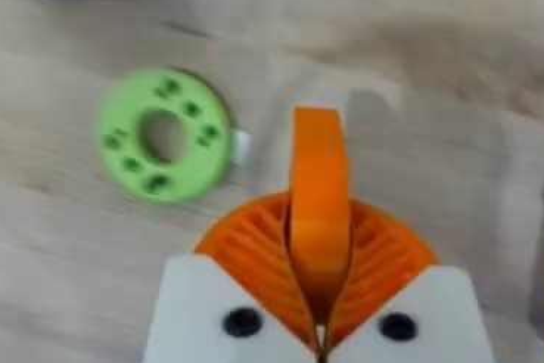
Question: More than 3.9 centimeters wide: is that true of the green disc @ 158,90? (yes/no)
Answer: Yes

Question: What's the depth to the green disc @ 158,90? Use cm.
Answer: 35.5 centimeters from the camera.

